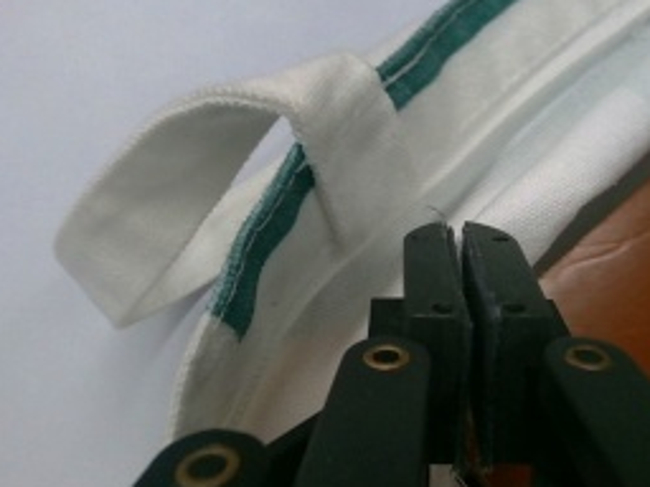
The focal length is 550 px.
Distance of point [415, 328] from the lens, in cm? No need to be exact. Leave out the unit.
8
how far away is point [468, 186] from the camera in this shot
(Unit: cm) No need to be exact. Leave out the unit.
12
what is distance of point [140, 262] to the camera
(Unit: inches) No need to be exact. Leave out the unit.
5
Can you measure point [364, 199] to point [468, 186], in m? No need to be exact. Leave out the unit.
0.03
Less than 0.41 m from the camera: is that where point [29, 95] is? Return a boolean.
True
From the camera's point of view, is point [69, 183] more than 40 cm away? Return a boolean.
False
